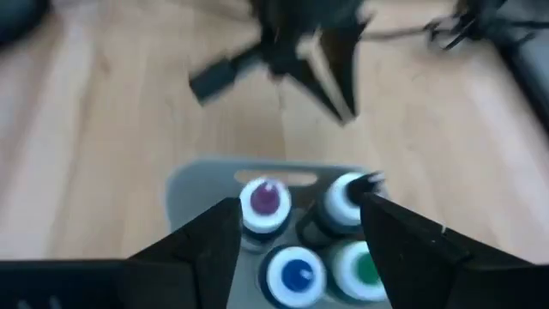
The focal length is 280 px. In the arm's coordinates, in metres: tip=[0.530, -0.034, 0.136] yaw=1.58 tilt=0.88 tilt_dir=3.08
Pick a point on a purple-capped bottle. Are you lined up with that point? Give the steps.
Purple-capped bottle: pixel (266, 200)
Going straight down, the gripper lands at: (288, 232)
Error right in the picture ≈ -0.012 m
Error up in the picture ≈ 0.013 m
Picture right, in the arm's axes = (cos(yaw), sin(yaw)) = (cos(1.58), sin(1.58)) = (-0.009, 1.000)
Picture up, in the arm's axes = (-sin(yaw), cos(yaw)) = (-1.000, -0.009)
Move = error right × picture right + error up × picture up = -0.012 × (-0.009, 1.000) + 0.013 × (-1.000, -0.009) = (-0.013, -0.012) m
Goal = tip + move = (0.530, -0.034) + (-0.013, -0.012) = (0.517, -0.046) m
Length of the move = √((-0.013)² + (-0.012)²) = 0.018 m
Lined up (within 0.02 m)? 0.018 < 0.02, so yes
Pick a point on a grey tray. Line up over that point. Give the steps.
Grey tray: pixel (202, 183)
Going straight down, the gripper lands at: (288, 232)
Error right in the picture ≈ -0.053 m
Error up in the picture ≈ 0.038 m
Picture right, in the arm's axes = (cos(yaw), sin(yaw)) = (cos(1.58), sin(1.58)) = (-0.009, 1.000)
Picture up, in the arm's axes = (-sin(yaw), cos(yaw)) = (-1.000, -0.009)
Move = error right × picture right + error up × picture up = -0.053 × (-0.009, 1.000) + 0.038 × (-1.000, -0.009) = (-0.038, -0.053) m
Goal = tip + move = (0.530, -0.034) + (-0.038, -0.053) = (0.492, -0.087) m
Length of the move = √((-0.038)² + (-0.053)²) = 0.065 m
Lined up before the move (within 0.02 m)? 0.065 ≥ 0.02, so no
